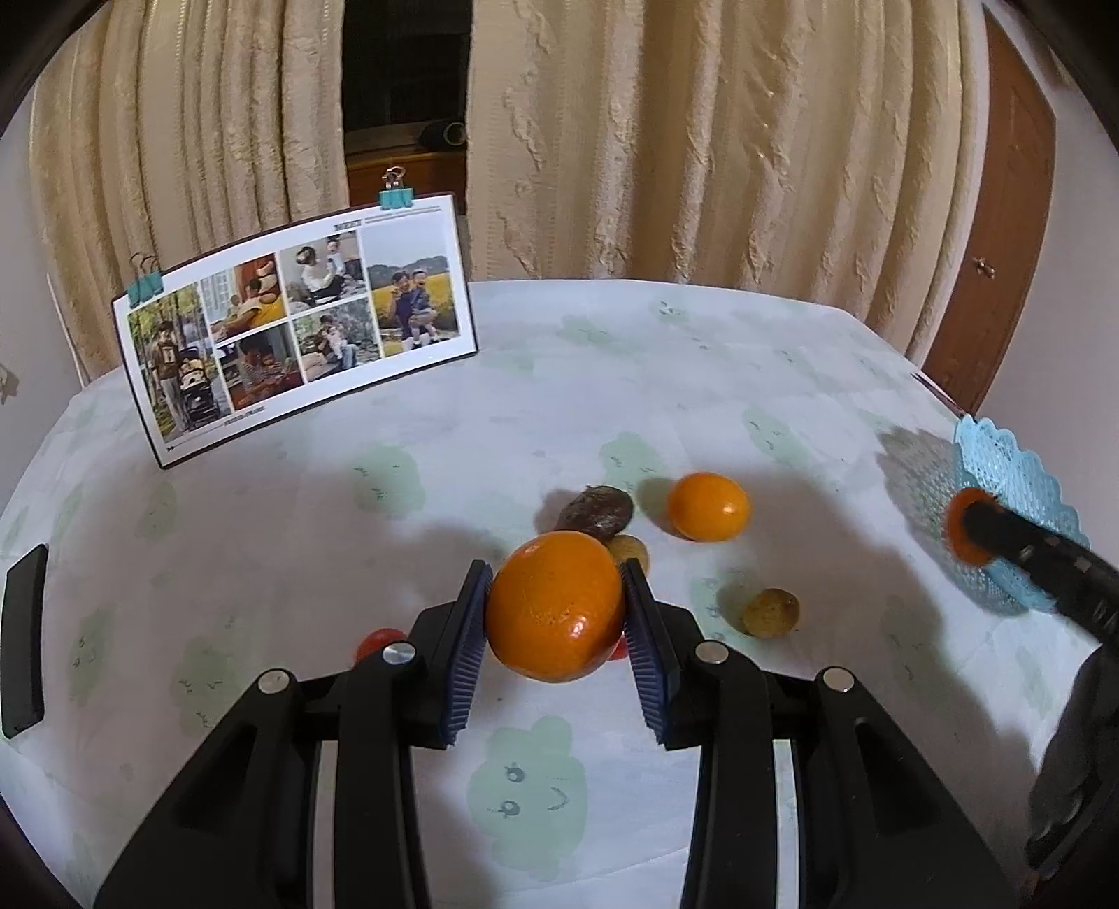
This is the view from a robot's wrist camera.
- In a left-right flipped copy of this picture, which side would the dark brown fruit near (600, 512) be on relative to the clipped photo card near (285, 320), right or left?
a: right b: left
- b: left
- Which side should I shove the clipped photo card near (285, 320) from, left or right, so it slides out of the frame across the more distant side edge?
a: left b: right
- a: left
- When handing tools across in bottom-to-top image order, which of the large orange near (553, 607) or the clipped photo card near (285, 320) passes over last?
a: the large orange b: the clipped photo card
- b: the clipped photo card
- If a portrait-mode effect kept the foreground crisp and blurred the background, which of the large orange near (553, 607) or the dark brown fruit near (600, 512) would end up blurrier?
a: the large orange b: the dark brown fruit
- b: the dark brown fruit
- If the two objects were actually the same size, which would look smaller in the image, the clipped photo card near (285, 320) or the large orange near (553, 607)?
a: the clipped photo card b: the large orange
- a: the clipped photo card
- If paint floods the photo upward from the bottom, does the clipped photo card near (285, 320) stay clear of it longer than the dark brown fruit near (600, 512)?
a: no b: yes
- b: yes
